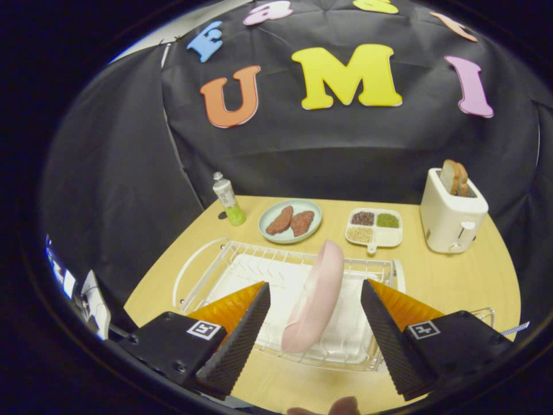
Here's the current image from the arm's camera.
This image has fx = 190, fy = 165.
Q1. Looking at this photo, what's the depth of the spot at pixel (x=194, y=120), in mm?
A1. The camera is 721 mm from the spot at pixel (x=194, y=120).

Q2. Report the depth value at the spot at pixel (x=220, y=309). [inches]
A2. Its depth is about 3.8 in.

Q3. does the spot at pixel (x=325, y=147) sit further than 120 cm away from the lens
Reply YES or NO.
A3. NO

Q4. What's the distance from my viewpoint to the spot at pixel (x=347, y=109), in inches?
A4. Approximately 19.2 in.

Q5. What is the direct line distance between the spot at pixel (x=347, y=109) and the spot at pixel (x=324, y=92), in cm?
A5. roughly 10.4 cm

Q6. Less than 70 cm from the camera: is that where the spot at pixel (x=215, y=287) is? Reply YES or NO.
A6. YES

